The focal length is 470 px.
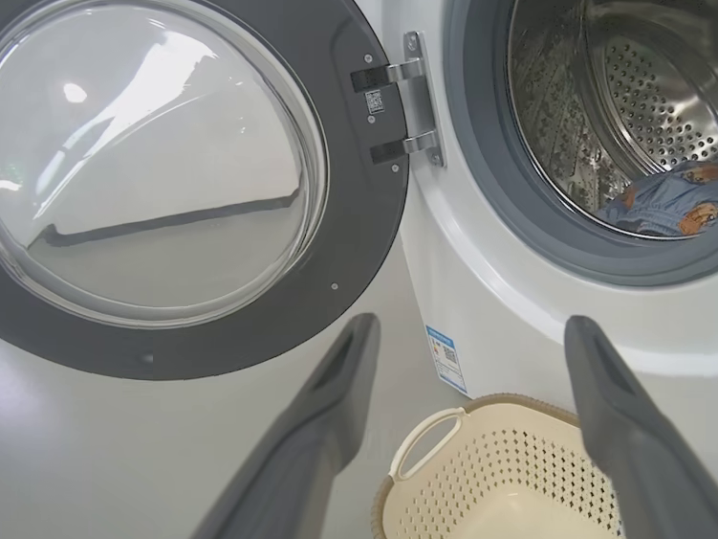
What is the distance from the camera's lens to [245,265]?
512 millimetres

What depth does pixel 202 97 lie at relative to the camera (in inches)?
16.81

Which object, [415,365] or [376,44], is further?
[415,365]

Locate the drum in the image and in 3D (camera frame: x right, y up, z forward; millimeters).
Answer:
[660,99], at (424, 246, 609)

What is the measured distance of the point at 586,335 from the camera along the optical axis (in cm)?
8.7

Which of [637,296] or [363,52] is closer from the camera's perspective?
[637,296]

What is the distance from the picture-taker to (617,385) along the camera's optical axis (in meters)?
0.076

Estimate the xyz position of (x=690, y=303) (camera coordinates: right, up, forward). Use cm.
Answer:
(26.4, -2.6, 33.5)

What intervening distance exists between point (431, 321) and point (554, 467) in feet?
0.873

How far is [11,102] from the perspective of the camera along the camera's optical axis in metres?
0.418

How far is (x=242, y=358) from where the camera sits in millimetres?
562

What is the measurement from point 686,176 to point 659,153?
0.212m

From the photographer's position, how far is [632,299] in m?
0.384

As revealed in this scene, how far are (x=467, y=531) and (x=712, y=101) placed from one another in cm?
63.6

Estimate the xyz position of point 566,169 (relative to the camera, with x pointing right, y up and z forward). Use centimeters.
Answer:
(29.4, 14.5, 64.1)

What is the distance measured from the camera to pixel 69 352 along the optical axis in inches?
20.57

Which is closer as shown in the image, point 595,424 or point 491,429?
point 595,424

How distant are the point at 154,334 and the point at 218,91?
257mm
